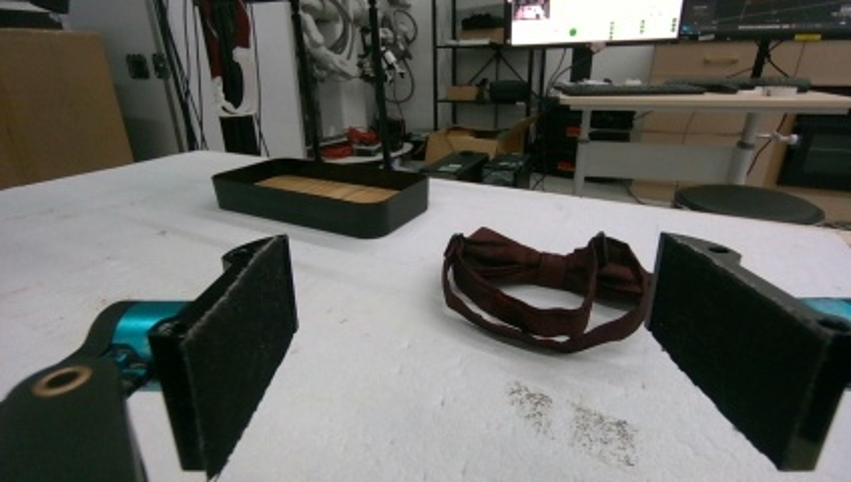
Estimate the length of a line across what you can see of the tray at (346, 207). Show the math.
True size ≈ 20.3 cm
Edges: (212, 183), (424, 210)
Size in pixels = √((424 − 212)² + (210 − 183)²) = 214 px
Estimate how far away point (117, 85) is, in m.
2.10
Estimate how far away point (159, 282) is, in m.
0.29
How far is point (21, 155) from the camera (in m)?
1.53
